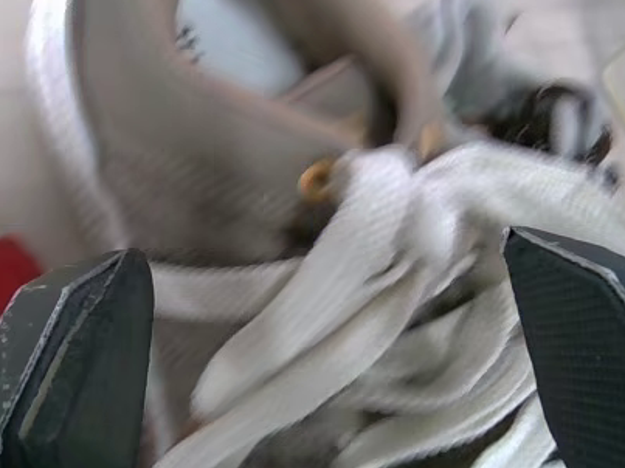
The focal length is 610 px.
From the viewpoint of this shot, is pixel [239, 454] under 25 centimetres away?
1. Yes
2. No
1
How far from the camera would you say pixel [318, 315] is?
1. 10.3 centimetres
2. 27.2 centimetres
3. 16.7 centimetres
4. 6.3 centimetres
1
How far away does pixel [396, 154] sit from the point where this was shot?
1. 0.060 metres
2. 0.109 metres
2
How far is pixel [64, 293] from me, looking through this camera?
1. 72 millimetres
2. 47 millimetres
1
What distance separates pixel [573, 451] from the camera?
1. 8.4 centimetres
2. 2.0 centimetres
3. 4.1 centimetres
1
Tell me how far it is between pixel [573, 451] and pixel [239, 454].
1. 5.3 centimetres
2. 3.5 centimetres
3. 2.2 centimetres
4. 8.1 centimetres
1
